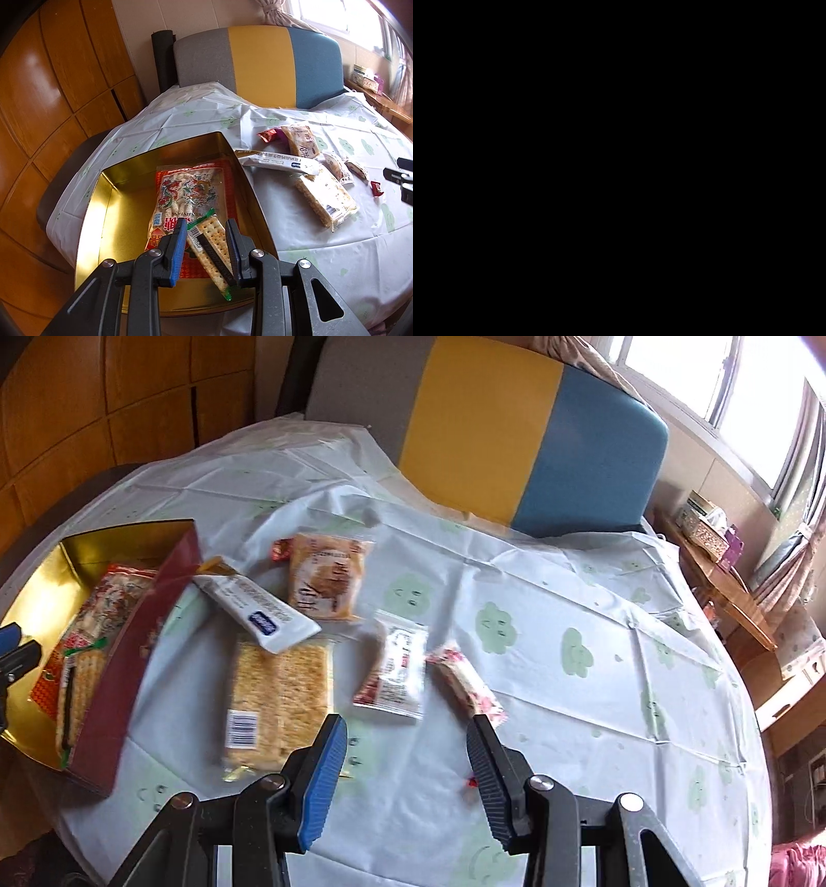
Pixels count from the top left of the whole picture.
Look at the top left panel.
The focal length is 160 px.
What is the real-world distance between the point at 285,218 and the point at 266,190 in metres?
0.056

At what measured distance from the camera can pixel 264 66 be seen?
69.5cm

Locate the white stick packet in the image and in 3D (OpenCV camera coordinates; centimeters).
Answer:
[282, 161], at (13.1, -3.2, 24.7)

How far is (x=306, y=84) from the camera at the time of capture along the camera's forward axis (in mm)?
670

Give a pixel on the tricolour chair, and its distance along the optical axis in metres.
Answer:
(261, 65), 0.697 metres

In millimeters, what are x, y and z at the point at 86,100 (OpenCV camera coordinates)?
(-751, -505, 702)

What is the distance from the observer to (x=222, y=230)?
18.5cm

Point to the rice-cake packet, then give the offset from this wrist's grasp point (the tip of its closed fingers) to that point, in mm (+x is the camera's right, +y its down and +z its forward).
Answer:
[325,198], offset (177, -8, 53)

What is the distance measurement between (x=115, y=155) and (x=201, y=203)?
36.5cm

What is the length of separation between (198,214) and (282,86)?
0.923m

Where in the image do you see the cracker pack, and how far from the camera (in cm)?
(211, 248), 17.2 cm

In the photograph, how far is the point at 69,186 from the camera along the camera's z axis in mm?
405

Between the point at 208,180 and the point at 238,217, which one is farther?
the point at 208,180

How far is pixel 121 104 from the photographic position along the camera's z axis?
1.020 metres

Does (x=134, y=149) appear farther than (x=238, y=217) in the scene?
Yes

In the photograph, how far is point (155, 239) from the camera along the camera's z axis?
0.678ft

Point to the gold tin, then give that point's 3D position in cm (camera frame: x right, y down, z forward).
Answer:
[108,204], at (-21.0, 5.2, 29.6)

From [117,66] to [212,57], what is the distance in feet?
2.528

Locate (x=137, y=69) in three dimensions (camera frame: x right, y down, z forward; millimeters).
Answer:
(-615, -1007, 1074)

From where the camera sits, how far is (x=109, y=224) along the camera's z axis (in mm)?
260

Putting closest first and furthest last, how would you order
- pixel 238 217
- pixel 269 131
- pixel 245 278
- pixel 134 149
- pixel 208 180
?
pixel 245 278
pixel 238 217
pixel 208 180
pixel 269 131
pixel 134 149

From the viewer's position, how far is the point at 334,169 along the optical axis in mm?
229
